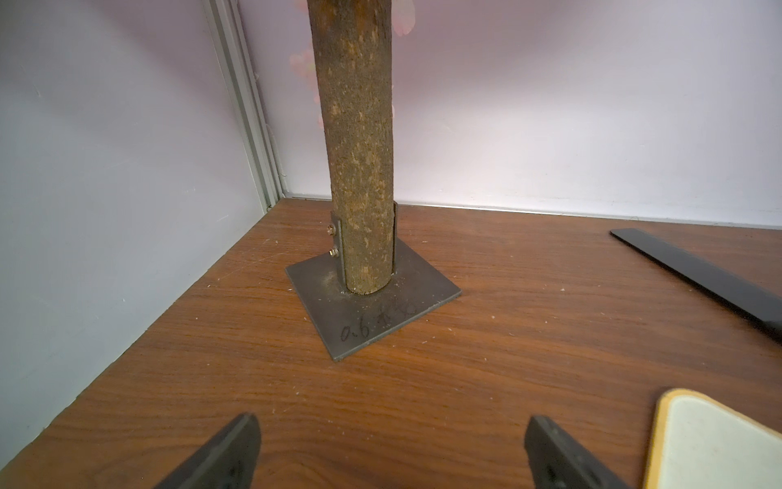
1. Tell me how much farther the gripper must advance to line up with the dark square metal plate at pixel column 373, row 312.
roughly 14.1 centimetres
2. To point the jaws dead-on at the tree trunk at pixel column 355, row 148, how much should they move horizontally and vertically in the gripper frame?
2.5 centimetres left and 6.5 centimetres up
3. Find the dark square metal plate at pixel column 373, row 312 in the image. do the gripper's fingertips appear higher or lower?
lower
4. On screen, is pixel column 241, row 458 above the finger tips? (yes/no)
no
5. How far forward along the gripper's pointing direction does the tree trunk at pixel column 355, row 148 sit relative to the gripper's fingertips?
roughly 14.2 centimetres
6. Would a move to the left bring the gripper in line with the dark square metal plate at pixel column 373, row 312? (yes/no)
yes
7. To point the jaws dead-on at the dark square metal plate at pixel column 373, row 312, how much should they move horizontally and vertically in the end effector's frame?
1.6 centimetres left and 6.8 centimetres down
